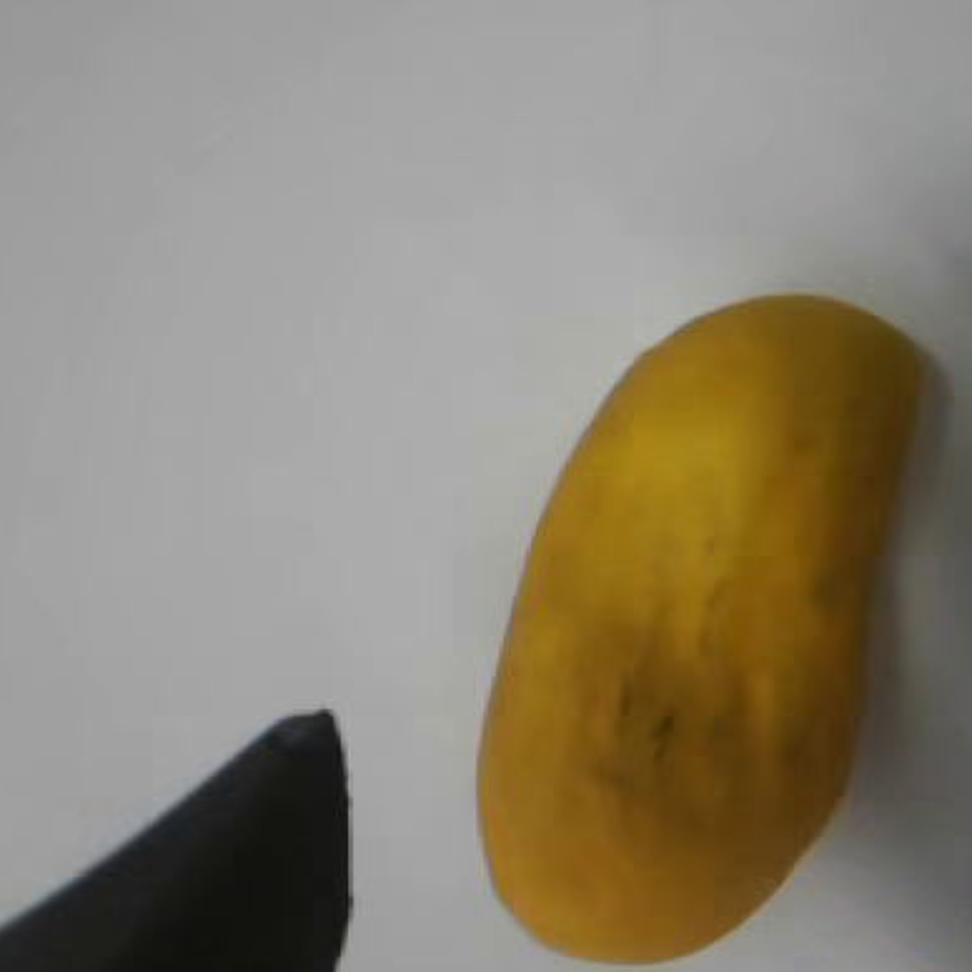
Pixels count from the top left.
The estimate for the length of the mango at pixel (695, 622) is 12cm.
Measured across, the mango at pixel (695, 622) comes to 6cm.
From the viewpoint of this photo, the mango at pixel (695, 622) is 19cm away.
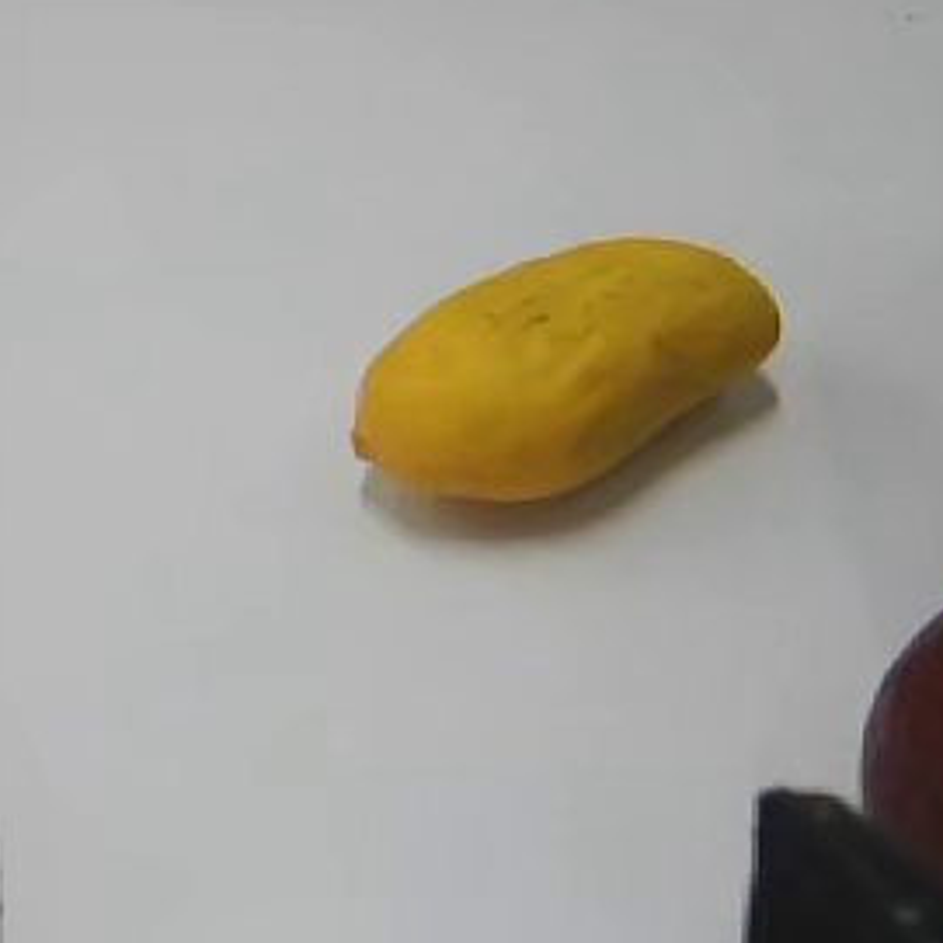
From the viewpoint of this photo, the mango at pixel (568, 370) is 44cm away.
